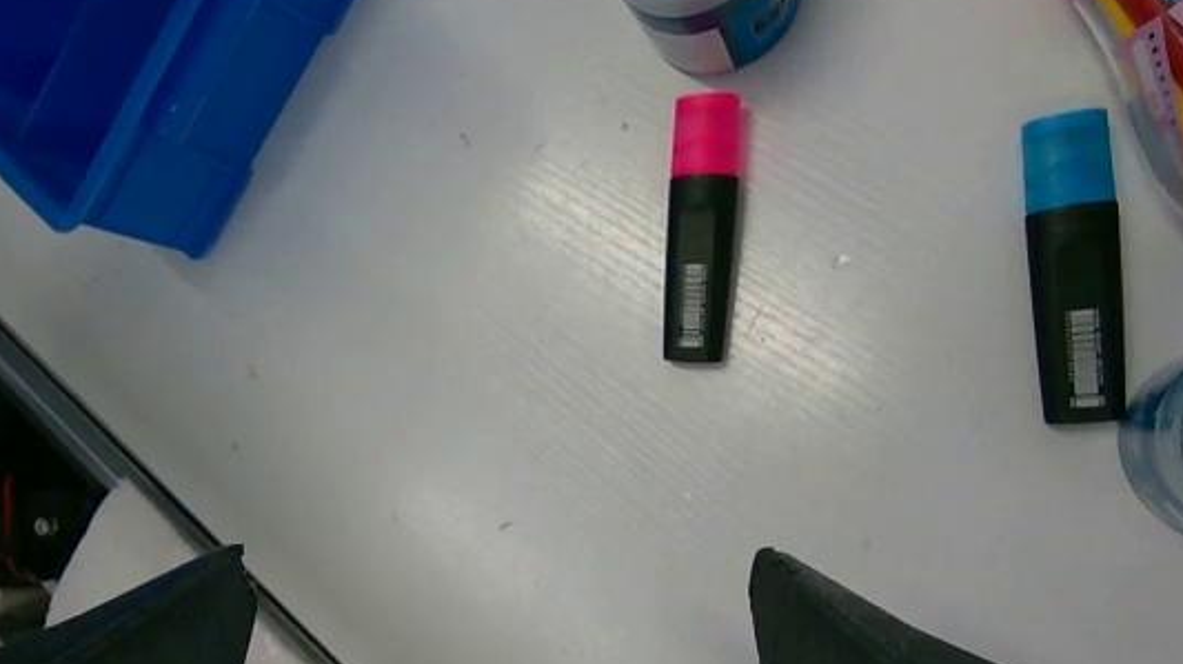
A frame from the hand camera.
Lengthwise, the pink highlighter at 706,158 comes in at around 11 centimeters.
A ruler laid along the blue-capped highlighter at 1073,209 would read about 10 centimeters.
In this image, the depth of the pink highlighter at 706,158 is roughly 34 centimeters.
